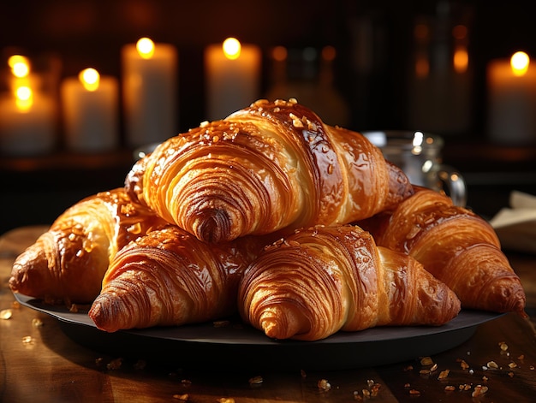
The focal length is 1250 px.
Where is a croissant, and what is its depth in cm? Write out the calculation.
Position in the image: (266, 174)
Endpoints: (125, 181), (400, 171)
Size in the image = √((400 − 125)² + (181 − 171)²) = 275 px
Physical size ≈ 15.0 cm
Distance from the camera = focal length × physical size ÷ size in the image = 1250 × 15.0 ÷ 275 = 68.2 cm
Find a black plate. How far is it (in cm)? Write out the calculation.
Position in the image: (265, 348)
Endpoints: (18, 300), (501, 314)
Size in the image = √((501 − 18)² + (314 − 300)²) = 483 px
Physical size ≈ 24.3 cm
Distance from the camera = focal length × physical size ÷ size in the image = 1250 × 24.3 ÷ 483 = 62.9 cm
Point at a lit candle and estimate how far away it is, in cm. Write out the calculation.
Position in the image: (150, 91)
Endpoints: (147, 38), (150, 142)
Size in the image = √((150 − 147)² + (142 − 38)²) = 104 px
Physical size ≈ 12.5 cm
Distance from the camera = focal length × physical size ÷ size in the image = 1250 × 12.5 ÷ 104 = 150.2 cm
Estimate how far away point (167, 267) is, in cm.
64.8
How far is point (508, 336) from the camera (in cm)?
69.1
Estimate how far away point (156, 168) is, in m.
0.691
